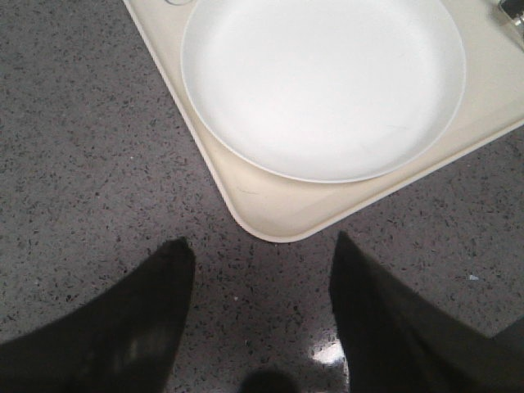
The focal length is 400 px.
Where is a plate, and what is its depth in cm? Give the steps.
Location: (333, 90)
Edge pixels: (187, 91), (463, 91)
Size in the image = 463 - 187 = 276 px
True size: about 17.6 cm
Distance from the camera = focal length * true size / size in the image = 400 * 17.6 / 276 = 25.5 cm
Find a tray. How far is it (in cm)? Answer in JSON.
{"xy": [279, 209], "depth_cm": 24.5}
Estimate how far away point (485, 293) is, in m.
0.228
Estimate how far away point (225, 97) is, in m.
0.273
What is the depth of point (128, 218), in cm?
24.5
